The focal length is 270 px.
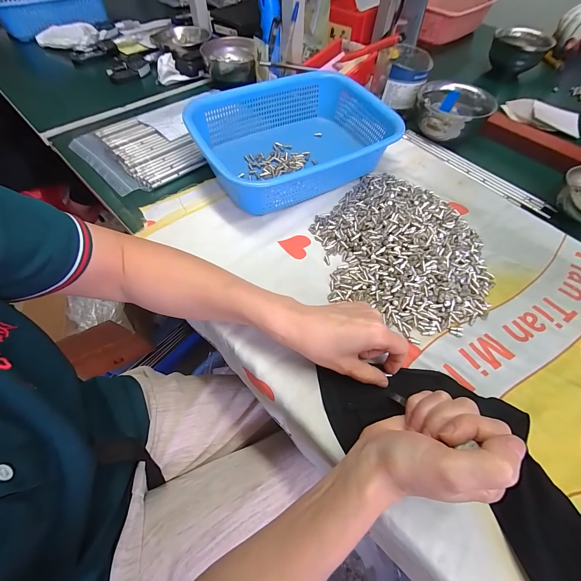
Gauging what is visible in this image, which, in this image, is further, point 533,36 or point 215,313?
point 533,36

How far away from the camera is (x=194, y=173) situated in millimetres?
432

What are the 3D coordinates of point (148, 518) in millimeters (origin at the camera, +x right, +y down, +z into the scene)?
(-178, 287, 345)

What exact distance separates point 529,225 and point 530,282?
10.5 centimetres

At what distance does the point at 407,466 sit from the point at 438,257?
24.7 cm

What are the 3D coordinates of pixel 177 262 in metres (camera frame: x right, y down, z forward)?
(-0.117, -0.029, 0.284)

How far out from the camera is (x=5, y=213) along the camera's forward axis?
19.5cm

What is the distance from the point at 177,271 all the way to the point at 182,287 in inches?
0.83

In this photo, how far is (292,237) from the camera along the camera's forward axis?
37.0cm

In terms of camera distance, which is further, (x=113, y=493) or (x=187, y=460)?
(x=187, y=460)

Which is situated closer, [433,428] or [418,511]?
[433,428]

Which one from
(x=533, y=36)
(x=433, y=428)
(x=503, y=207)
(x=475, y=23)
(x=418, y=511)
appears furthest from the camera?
(x=475, y=23)

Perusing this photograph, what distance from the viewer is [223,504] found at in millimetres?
361

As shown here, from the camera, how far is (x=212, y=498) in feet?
1.204

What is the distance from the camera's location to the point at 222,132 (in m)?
0.442

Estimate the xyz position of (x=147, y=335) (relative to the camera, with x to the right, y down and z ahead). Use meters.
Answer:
(-0.407, 0.128, 0.783)

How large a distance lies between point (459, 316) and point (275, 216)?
0.263 m

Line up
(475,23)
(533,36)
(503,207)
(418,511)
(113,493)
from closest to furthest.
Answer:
(418,511) → (113,493) → (503,207) → (533,36) → (475,23)

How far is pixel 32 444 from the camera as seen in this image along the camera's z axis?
18.9cm

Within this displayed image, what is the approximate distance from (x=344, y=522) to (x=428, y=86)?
0.641 m

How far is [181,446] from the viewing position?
1.364ft

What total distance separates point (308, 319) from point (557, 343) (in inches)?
11.08

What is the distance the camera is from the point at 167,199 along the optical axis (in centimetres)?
40.1
